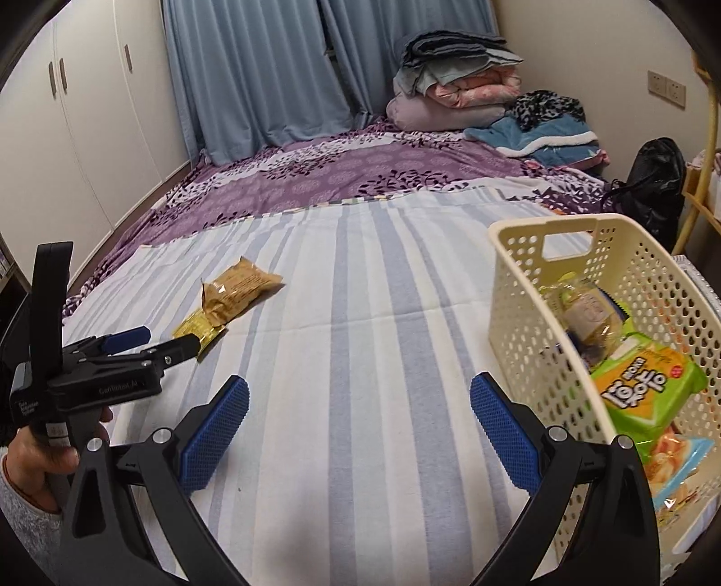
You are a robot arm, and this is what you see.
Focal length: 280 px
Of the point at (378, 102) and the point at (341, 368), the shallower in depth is the point at (341, 368).
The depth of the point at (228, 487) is 16.5 centimeters.
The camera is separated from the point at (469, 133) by 98.0 centimeters.
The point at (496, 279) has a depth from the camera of 18.8 centimeters.
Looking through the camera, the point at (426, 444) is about 17.8 centimeters away.
